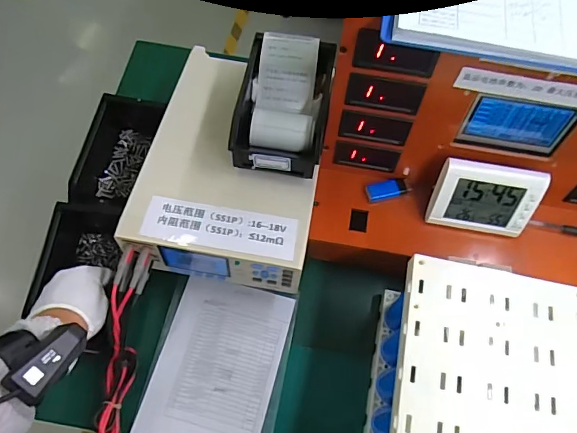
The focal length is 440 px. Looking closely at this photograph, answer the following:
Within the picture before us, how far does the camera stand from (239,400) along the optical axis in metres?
0.547

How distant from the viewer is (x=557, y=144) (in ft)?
1.577

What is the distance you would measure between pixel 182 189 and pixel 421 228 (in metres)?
0.302

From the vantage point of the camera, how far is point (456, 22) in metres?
0.372

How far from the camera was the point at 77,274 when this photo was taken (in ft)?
1.671

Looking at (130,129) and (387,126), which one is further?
(130,129)

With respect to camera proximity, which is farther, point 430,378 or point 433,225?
point 433,225

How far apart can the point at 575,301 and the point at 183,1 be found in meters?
1.802

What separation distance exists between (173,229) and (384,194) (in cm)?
26.4

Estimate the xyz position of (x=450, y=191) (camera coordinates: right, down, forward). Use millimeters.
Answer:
(186, -28, 506)

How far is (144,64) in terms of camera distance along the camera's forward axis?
0.766 m

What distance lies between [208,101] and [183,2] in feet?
4.674

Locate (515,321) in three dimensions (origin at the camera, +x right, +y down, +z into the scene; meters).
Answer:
(0.221, 0.102, 0.428)

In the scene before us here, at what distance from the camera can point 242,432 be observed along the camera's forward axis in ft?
1.740

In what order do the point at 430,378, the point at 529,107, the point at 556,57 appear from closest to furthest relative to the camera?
the point at 556,57, the point at 430,378, the point at 529,107

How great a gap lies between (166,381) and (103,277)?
15.2cm

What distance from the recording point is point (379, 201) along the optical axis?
22.11 inches

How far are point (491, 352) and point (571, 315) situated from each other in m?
0.093

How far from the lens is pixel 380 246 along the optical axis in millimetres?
550

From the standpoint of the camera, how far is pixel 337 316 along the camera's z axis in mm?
586

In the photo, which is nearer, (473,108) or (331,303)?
(473,108)

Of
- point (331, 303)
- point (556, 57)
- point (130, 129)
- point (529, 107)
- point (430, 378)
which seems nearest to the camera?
point (556, 57)

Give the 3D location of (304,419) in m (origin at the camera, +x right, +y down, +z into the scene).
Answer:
(0.020, 0.249, 0.541)
